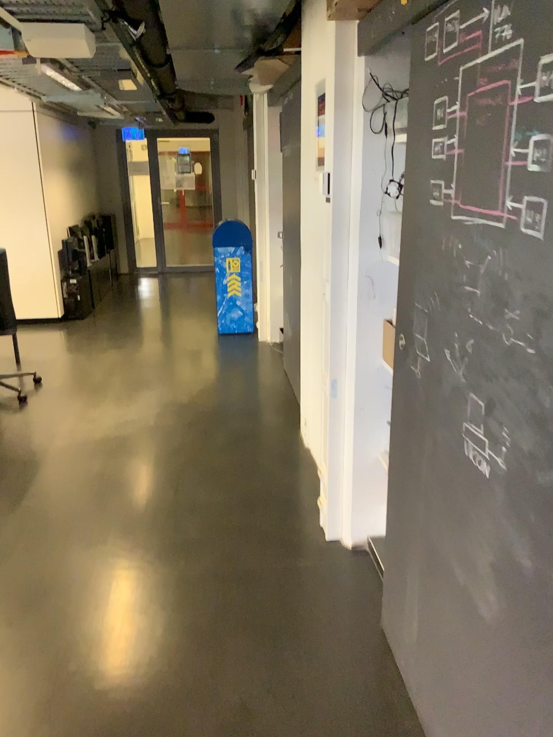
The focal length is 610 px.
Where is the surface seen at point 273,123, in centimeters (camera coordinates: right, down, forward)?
(-1, -169, 436)

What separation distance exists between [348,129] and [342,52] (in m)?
0.25

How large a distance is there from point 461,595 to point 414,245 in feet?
2.87

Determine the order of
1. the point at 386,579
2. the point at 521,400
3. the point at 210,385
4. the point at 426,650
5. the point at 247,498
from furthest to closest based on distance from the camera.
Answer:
the point at 210,385 → the point at 247,498 → the point at 386,579 → the point at 426,650 → the point at 521,400

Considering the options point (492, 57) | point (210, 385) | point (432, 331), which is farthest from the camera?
point (210, 385)

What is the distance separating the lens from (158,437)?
12.0 ft

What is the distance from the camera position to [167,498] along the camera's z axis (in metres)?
3.00

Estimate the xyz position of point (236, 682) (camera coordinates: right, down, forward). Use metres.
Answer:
(-0.12, 1.01, 1.92)

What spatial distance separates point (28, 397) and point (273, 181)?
2312mm

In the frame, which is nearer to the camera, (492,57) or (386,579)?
(492,57)

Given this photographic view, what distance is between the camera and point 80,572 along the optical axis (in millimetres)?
2441

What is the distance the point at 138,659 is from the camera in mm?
2014

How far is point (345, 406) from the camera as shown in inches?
95.8

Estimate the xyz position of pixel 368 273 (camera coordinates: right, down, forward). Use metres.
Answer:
(0.34, -0.32, 2.26)

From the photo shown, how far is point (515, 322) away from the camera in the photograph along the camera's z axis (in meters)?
1.10

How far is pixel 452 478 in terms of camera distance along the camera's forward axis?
4.68 ft

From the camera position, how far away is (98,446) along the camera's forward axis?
355cm

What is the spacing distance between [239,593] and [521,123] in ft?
6.20

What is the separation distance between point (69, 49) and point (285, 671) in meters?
2.81

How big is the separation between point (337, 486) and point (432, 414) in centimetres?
110

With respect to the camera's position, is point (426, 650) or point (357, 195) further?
point (357, 195)

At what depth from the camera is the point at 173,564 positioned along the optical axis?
2494 millimetres

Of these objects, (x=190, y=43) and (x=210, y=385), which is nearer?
(x=190, y=43)
